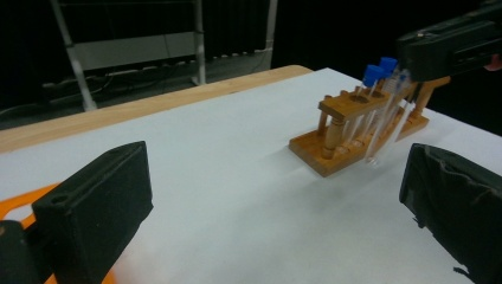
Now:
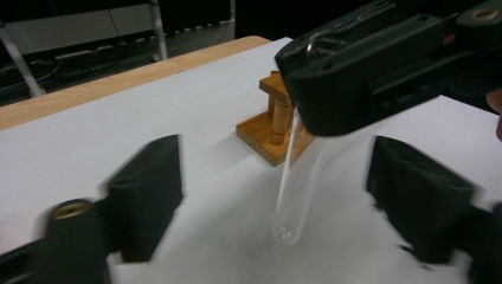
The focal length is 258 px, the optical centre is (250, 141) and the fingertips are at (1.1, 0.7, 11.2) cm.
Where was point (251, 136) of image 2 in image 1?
[304, 150]
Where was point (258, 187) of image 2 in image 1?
[308, 195]
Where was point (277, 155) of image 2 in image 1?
[327, 167]
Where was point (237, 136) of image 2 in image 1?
[289, 149]
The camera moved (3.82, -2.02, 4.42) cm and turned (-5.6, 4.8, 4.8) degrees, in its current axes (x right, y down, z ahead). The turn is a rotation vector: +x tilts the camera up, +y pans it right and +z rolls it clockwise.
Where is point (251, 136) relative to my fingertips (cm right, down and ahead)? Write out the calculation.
Same point in image 1: (304, 150)
Lens distortion: small
With the camera's turn undone = (304, 150) rotated by (5.6, -4.8, -4.8) degrees = (281, 121)
Parallax in x = 281 − 251 = 30 px
Pixels from centre = 281 − 250 = 31 px
Depth = (focal length × move right − pixels from centre × move ahead) ÷ parallax = (258 × 3.82 − 31 × 4.42) ÷ 30 = (985.56 − 137.02) ÷ 30 = 848.54 ÷ 30 = 28.3 cm
Right of the camera = (x − centre x) × depth ÷ focal length = (251 − 250) × 28.3 ÷ 258 = 0.1 cm
Down from the camera = (y − centre y) × depth ÷ focal length = (136 − 141) × 28.3 ÷ 258 = -0.5 cm
Offset = (right, down, depth) − fingertips = (0.1, -0.5, 28.3) − (1.1, 0.7, 11.2) = (-1.0, -1.2, 17.1) cm
Would closing now pinch that exact spot? no
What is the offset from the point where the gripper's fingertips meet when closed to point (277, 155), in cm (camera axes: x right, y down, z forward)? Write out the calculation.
Same point in image 1: (327, 167)
Lens distortion: small
With the camera's turn undone = (327, 167) rotated by (5.6, -4.8, -4.8) degrees = (305, 136)
Parallax in x = 305 − 277 = 28 px
Pixels from centre = 305 − 250 = 55 px
Depth = (focal length × move right − pixels from centre × move ahead) ÷ parallax = (258 × 3.82 − 55 × 4.42) ÷ 28 = (985.56 − 243.1) ÷ 28 = 742.46 ÷ 28 = 26.5 cm
Right of the camera = (x − centre x) × depth ÷ focal length = (277 − 250) × 26.5 ÷ 258 = 2.8 cm
Down from the camera = (y − centre y) × depth ÷ focal length = (155 − 141) × 26.5 ÷ 258 = 1.4 cm
Offset = (right, down, depth) − fingertips = (2.8, 1.4, 26.5) − (1.1, 0.7, 11.2) = (1.7, 0.7, 15.3) cm
Would closing now pinch that exact spot? no
